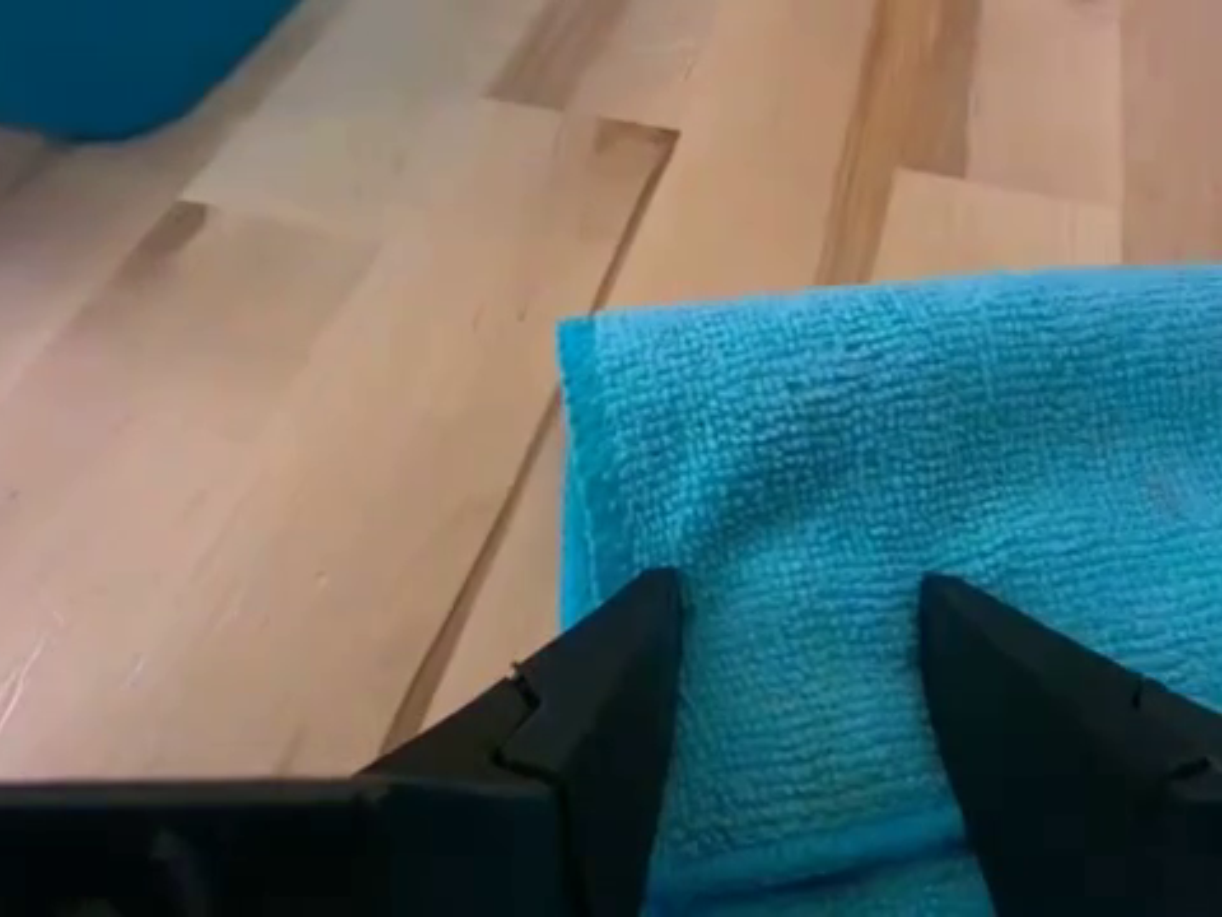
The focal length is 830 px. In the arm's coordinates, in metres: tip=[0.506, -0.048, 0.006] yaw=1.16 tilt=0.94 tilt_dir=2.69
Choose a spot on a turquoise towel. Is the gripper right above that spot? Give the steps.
Turquoise towel: pixel (1202, 454)
Going straight down, the gripper lands at: (798, 622)
Error right in the image ≈ 0.065 m
Error up in the image ≈ 0.027 m
Image right, in the arm's axes = (cos(yaw), sin(yaw)) = (cos(1.16), sin(1.16)) = (0.399, 0.917)
Image up, in the arm's axes = (-sin(yaw), cos(yaw)) = (-0.917, 0.399)
Move = error right * image right + error up * image up = 0.065 * (0.399, 0.917) + 0.027 * (-0.917, 0.399) = (0.001, 0.070) m
Goal = tip + move = (0.506, -0.048) + (0.001, 0.070) = (0.507, 0.022) m
Length of the move = sqrt(0.001^2 + 0.070^2) = 0.070 m
Lined up (within 0.02 m)? 0.070 >= 0.02, so no
